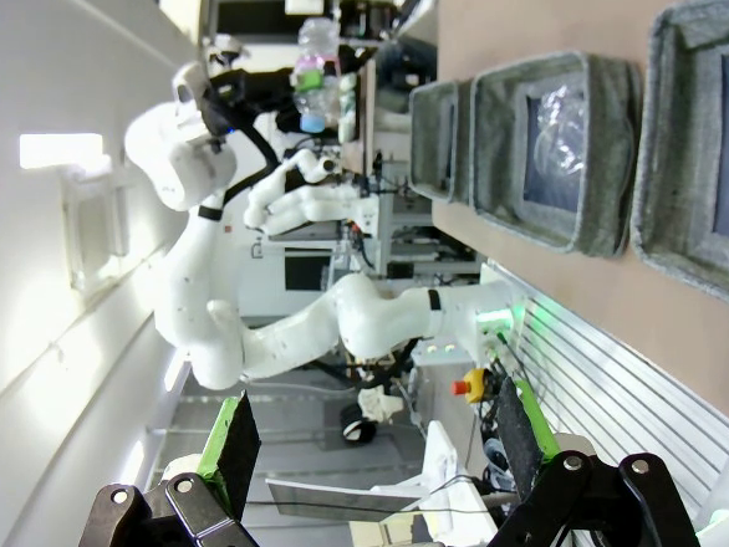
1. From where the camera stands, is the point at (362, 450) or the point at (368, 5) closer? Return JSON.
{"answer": "point at (362, 450)"}
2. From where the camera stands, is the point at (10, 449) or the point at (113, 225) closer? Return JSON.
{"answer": "point at (10, 449)"}
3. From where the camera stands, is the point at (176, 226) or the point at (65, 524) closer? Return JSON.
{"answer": "point at (65, 524)"}
